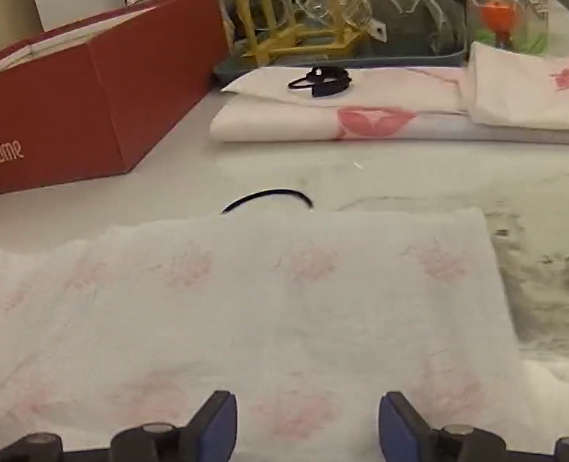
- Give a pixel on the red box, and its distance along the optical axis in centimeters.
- (54, 122), 37.3 cm
